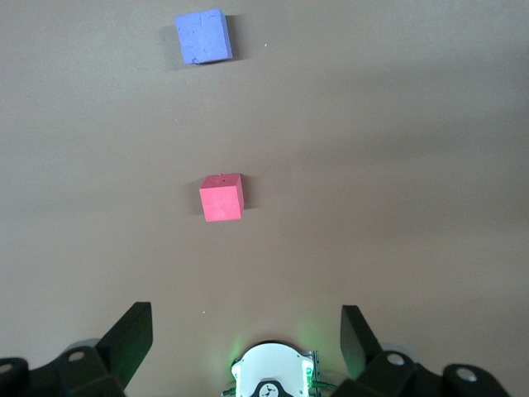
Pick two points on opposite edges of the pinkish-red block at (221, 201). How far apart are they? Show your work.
Physical size ≈ 7.8 cm
Endpoints: (219, 174), (224, 220)
Size in the image = √((224 − 219)² + (220 − 174)²) = 46 px
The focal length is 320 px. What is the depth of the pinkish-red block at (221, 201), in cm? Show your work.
Depth = focal length × physical size / size in the image = 320 × 7.8 / 46 = 54.3 cm
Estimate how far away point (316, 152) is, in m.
0.54
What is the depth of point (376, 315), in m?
0.68
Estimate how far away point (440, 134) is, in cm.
52.6
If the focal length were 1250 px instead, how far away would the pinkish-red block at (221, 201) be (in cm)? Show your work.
Depth = focal length × physical size / size in the image = 1250 × 7.8 / 46 = 212.0 cm
